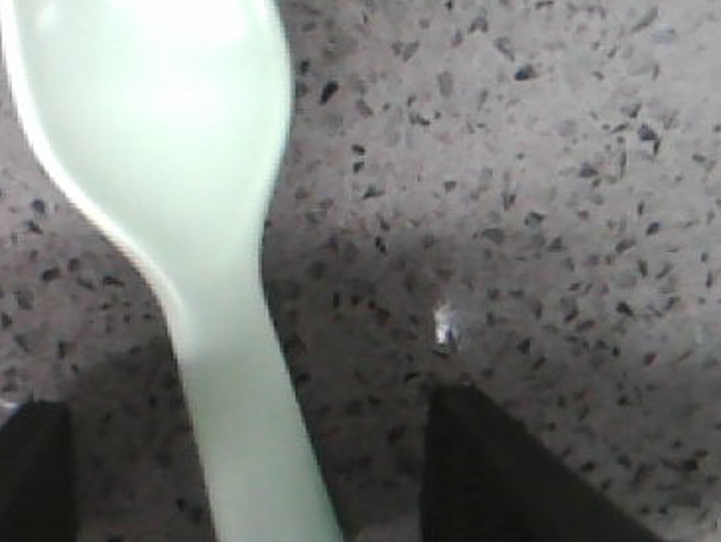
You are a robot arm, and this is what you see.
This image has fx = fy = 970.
**What's the distance between the point at <664, 26> and the point at <479, 539>? (in cm)**
Around 7 cm.

**How far away from the viewer does the point at <479, 539> sit? (in cm)**
Around 10 cm.

**How far does the point at <664, 26> lie from the point of view of this shot? (in cm)**
Around 13 cm.

**Can you tell how far the point at <117, 249> is from the camera? (in cm)**
Around 12 cm.

**The point at <14, 397> and the point at <320, 20>: distance? (in cm)**
Around 6 cm.

**Find the distance between the point at <0, 446> and the point at <83, 190>. (in cm)**
Around 3 cm.

**please estimate depth for the point at <83, 190>
(in cm)**
Around 11 cm.

